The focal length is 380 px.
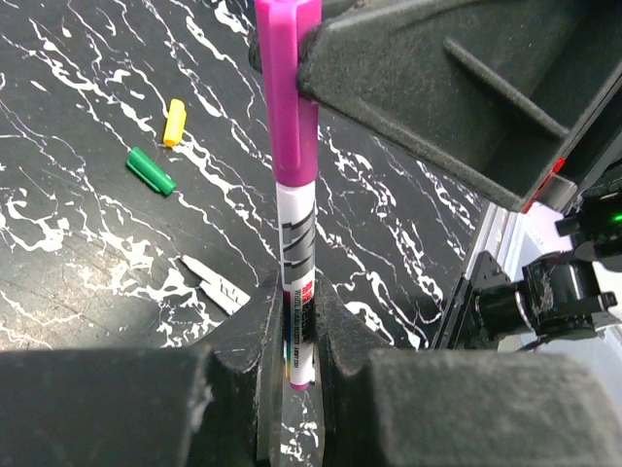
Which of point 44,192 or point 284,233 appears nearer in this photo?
point 284,233

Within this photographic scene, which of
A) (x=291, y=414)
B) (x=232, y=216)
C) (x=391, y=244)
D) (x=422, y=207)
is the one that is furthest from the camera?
(x=422, y=207)

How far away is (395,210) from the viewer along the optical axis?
46.2cm

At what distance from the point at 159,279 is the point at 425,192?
0.374 m

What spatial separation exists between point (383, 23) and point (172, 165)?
0.270 metres

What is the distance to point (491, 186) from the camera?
100 millimetres

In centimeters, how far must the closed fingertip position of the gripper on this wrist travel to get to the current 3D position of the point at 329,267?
22.4

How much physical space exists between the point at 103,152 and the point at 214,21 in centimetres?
20.8

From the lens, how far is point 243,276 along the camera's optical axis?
0.313 meters

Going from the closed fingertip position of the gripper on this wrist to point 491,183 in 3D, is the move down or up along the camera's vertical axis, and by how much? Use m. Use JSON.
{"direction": "up", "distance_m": 0.033}

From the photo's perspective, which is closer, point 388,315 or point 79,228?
point 79,228

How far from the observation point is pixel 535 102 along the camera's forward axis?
0.350ft

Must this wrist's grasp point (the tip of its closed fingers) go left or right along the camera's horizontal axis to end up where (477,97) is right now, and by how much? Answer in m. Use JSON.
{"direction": "right", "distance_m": 0.046}

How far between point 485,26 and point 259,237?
0.267 m

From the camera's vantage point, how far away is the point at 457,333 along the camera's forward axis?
438 millimetres

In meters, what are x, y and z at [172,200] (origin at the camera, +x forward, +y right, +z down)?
(0.300, -0.104, -0.028)

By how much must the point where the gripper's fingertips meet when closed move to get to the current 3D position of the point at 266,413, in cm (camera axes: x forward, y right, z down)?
(-6.8, -0.6, 1.9)

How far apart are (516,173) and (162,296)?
236 mm

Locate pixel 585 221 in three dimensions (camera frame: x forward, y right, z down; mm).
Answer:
(218, 163, -8)

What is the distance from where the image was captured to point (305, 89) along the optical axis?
7.0 centimetres

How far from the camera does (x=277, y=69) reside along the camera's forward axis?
2.83 inches

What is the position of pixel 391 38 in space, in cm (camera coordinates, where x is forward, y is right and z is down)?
(7.3, 1.7, -3.8)

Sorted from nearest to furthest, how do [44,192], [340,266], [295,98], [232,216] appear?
[295,98] < [44,192] < [232,216] < [340,266]

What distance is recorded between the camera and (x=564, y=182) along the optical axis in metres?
0.112

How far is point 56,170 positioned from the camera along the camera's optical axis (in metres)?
0.259

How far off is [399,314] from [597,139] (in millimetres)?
312

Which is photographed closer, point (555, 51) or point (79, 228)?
point (555, 51)
